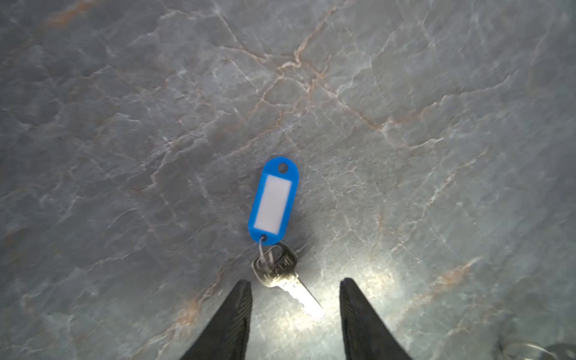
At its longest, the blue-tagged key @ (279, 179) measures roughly 0.05 m.
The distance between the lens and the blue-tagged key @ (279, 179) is 0.12 m.
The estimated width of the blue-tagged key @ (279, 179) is 0.02 m.
